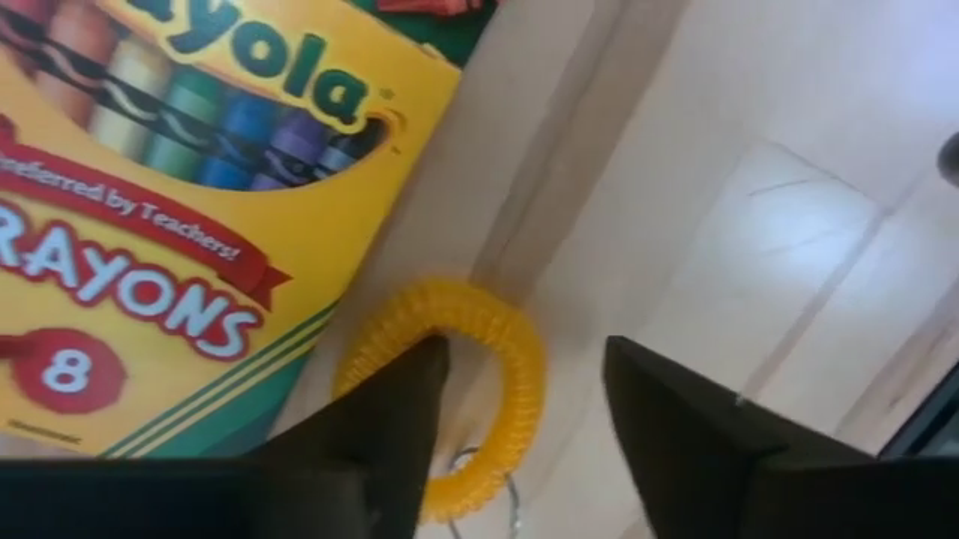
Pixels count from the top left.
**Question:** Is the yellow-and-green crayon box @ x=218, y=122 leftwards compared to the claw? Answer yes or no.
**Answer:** yes

